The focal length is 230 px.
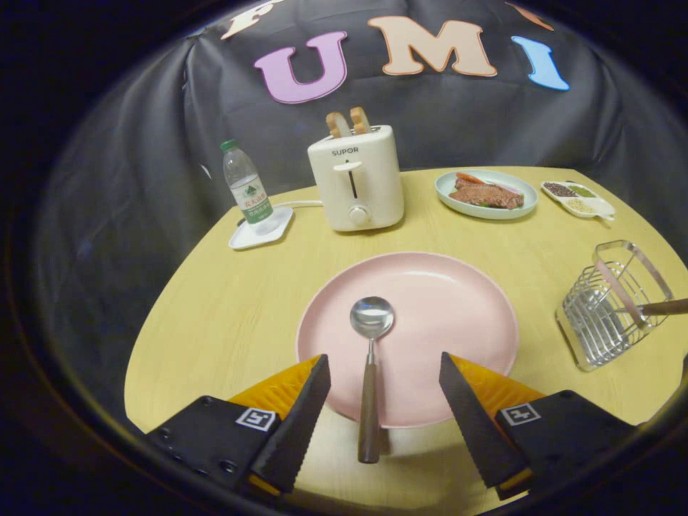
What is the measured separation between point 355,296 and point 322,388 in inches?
6.19

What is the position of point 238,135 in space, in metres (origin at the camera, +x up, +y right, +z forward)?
(0.480, -0.390, 0.648)

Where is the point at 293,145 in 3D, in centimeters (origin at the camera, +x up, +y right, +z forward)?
(41.5, -18.0, 66.9)

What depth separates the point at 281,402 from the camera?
8.7 cm

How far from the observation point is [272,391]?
0.097 meters

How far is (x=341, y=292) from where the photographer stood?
0.273 meters

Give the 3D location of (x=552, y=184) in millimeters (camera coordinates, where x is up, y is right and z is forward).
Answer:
(218, 487, 369)

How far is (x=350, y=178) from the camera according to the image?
1.032 feet

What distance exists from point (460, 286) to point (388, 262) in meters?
0.093

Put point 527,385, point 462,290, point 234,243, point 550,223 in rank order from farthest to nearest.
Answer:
point 234,243 > point 550,223 > point 462,290 > point 527,385

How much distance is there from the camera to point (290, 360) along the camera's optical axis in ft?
0.765

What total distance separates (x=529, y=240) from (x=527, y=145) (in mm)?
530

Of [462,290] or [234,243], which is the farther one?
[234,243]

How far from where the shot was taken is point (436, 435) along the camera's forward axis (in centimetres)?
12.6

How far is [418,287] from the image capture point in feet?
0.854

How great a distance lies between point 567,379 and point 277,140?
0.905 metres

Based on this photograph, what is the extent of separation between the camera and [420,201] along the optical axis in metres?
0.449

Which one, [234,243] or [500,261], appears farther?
[234,243]

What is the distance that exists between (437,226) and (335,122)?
0.911 ft

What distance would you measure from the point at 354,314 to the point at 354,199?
0.658 ft

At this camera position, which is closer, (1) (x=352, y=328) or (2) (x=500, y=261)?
(1) (x=352, y=328)

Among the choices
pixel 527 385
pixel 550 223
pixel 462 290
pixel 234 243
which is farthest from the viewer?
pixel 234 243

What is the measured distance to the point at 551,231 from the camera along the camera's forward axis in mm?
281
